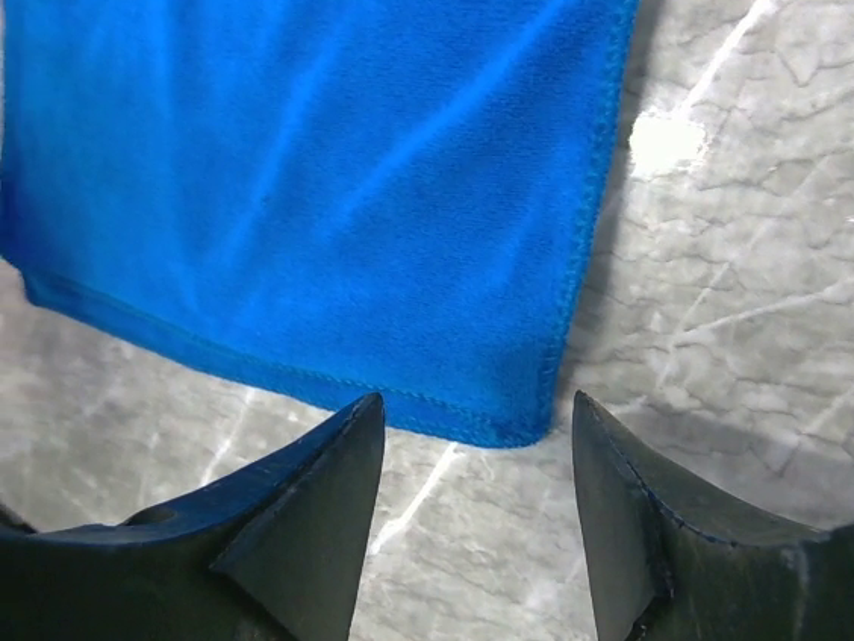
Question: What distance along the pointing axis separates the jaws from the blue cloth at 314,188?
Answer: The blue cloth at 314,188: 3.3 in.

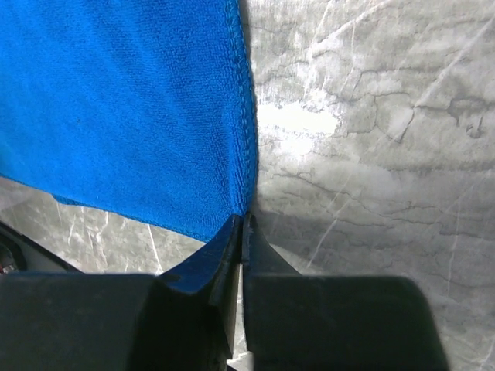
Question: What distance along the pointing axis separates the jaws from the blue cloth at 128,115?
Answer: The blue cloth at 128,115: 2.0 in.

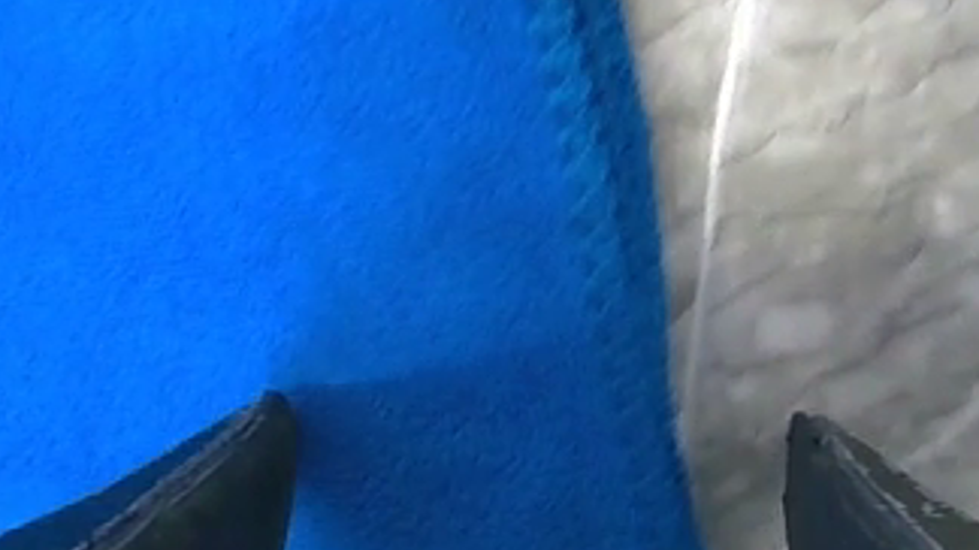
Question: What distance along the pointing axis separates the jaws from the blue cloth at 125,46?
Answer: The blue cloth at 125,46: 1.3 in.

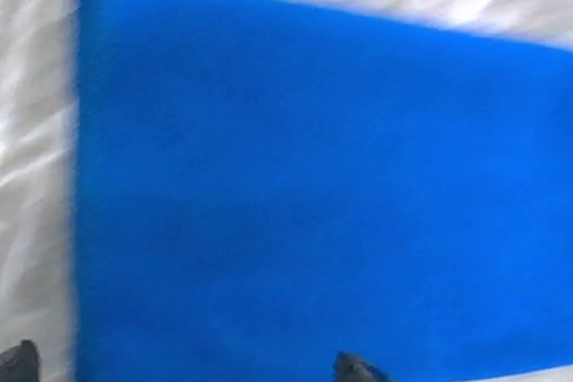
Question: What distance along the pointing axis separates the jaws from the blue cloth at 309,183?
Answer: The blue cloth at 309,183: 5.6 in.

